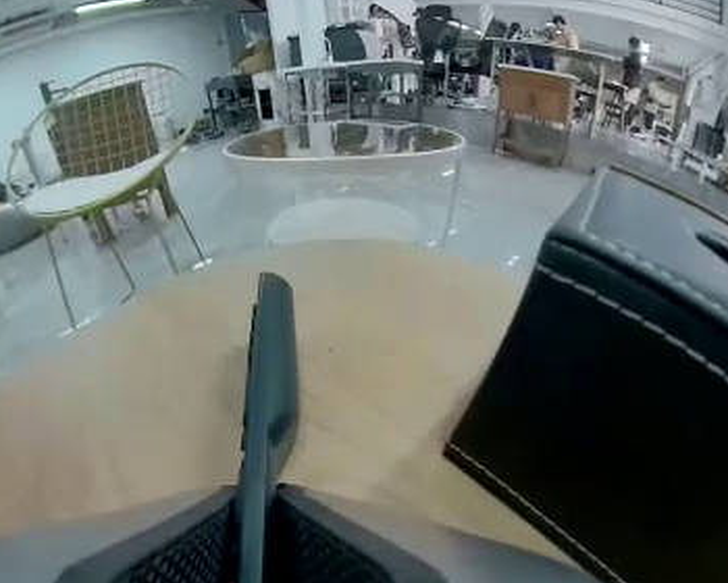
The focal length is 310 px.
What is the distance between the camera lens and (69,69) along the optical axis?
3.173m

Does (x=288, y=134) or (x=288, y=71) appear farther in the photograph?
(x=288, y=71)

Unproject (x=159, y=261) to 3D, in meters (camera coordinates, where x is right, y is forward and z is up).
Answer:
(-0.858, 1.152, 0.151)

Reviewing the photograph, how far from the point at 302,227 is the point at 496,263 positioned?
2.507 feet

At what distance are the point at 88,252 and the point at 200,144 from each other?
325.3cm

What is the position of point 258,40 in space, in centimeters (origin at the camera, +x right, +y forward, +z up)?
(-135.9, 422.3, 406.8)

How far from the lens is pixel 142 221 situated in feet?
5.014

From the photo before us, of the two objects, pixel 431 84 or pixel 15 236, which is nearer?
pixel 15 236

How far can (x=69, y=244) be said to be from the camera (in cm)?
132.6

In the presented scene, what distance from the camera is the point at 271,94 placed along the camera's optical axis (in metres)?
3.859

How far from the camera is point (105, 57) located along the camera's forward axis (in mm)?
3545

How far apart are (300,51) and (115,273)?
4.254 m

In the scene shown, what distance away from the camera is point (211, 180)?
216.4cm

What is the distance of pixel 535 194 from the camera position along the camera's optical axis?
197.5 cm

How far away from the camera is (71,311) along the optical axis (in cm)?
84.7

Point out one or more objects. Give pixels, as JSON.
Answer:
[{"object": "remote control", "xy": [267, 394]}, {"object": "black tissue box", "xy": [699, 415]}]

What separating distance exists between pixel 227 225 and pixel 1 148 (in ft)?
18.008
